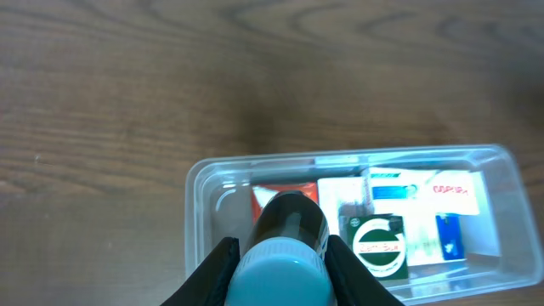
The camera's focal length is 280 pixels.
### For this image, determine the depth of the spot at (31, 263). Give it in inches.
Somewhere near 10.8 in.

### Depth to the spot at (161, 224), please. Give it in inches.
The depth is 11.9 in.

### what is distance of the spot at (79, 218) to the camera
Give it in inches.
Around 11.5 in.

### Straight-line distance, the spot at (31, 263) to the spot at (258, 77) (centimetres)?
About 31.9 cm, straight-line.

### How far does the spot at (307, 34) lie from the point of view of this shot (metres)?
About 0.394 m from the camera.

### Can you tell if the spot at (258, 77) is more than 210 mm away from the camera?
yes

